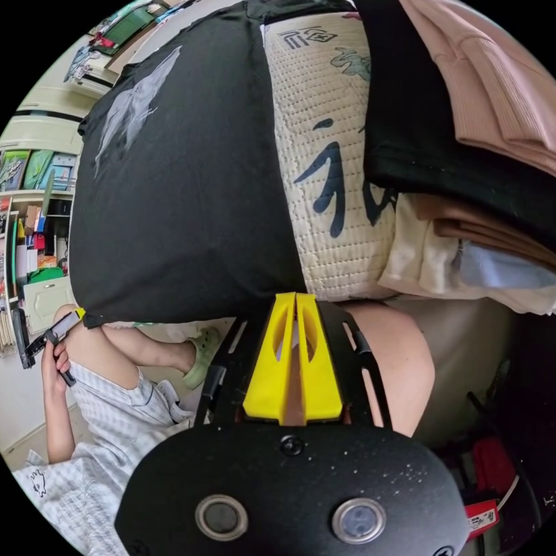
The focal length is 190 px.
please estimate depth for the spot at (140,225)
18.2 centimetres

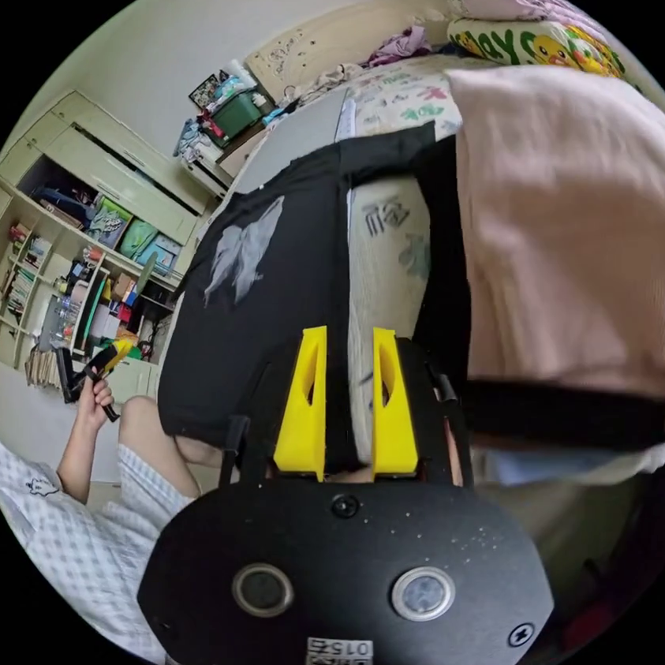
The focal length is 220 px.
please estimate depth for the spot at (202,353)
38.5 centimetres

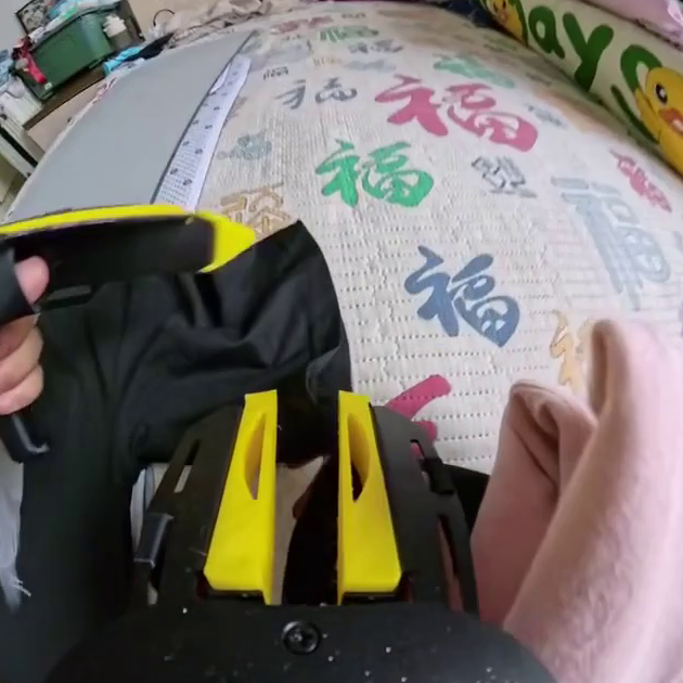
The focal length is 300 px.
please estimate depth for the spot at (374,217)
25.4 centimetres

